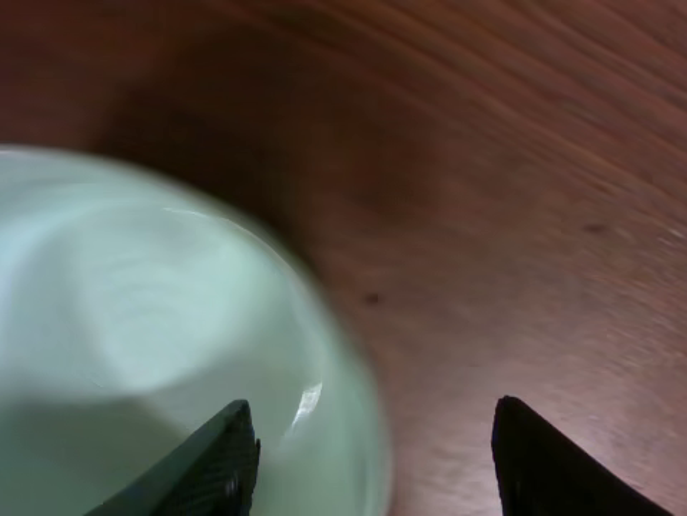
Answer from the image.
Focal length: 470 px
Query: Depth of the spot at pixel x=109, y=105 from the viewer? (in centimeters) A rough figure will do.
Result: 12 cm
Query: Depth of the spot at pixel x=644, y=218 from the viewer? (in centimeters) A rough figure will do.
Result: 12 cm
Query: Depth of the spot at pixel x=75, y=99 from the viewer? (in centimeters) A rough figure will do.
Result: 12 cm
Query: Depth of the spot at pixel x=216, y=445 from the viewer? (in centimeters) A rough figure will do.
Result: 8 cm
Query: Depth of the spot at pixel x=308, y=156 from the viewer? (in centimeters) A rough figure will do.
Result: 12 cm
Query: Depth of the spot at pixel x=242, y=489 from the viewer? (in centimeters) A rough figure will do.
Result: 9 cm
